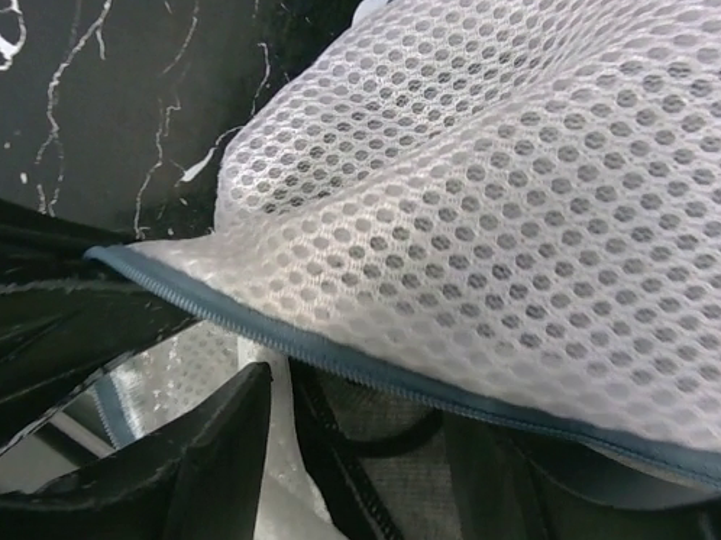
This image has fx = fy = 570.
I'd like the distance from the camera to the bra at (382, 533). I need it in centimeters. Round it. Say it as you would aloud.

sixteen centimetres

